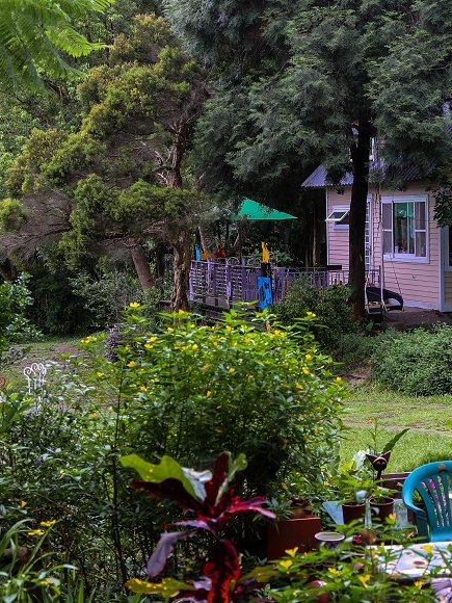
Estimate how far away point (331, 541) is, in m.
3.717
